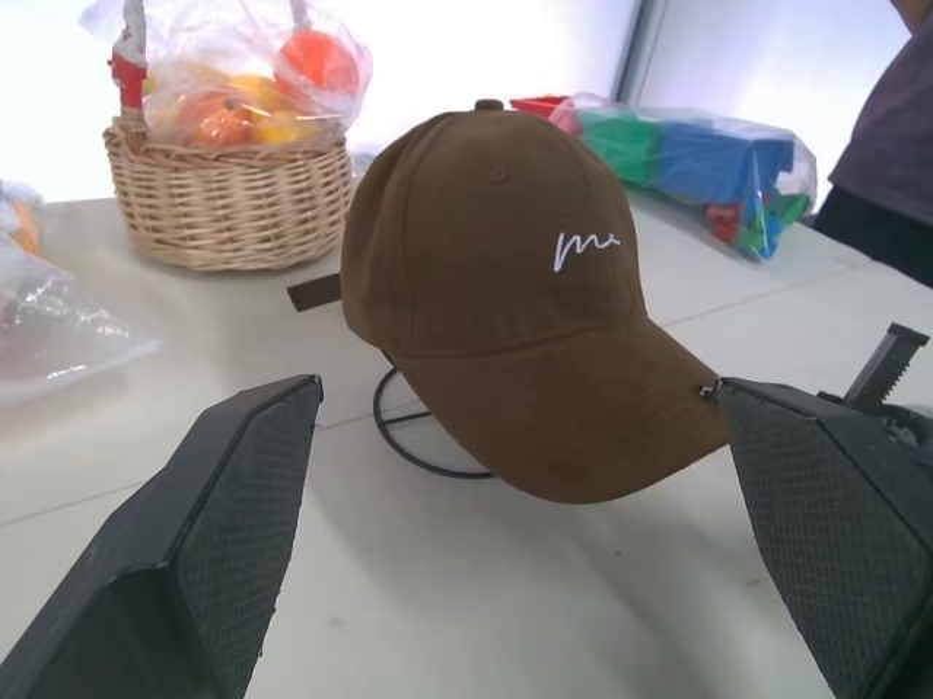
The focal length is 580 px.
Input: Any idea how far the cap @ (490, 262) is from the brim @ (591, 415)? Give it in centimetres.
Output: That's roughly 7.9 cm.
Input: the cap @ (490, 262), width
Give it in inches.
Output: I'd estimate 5.0 in.
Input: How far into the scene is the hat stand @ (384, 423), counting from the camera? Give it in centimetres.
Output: The hat stand @ (384, 423) sits about 36.3 cm away.
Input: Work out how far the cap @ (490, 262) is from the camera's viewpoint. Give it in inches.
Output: The camera is 10.0 in from the cap @ (490, 262).
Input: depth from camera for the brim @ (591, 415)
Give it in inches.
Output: Close to 9.4 in.
